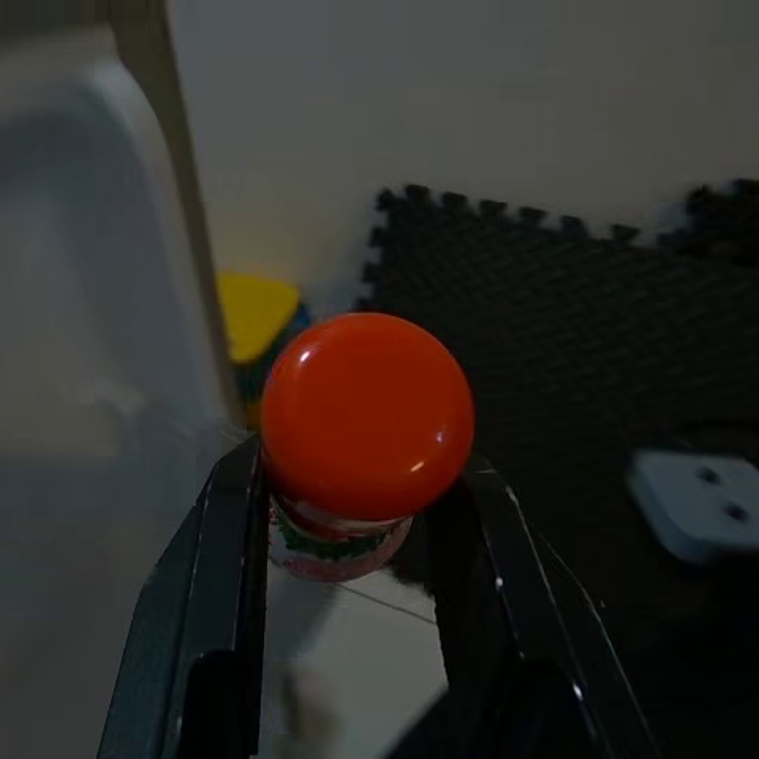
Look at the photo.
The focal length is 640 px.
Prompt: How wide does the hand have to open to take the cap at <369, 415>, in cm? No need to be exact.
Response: 3 cm

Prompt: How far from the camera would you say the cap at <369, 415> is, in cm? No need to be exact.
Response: 8 cm

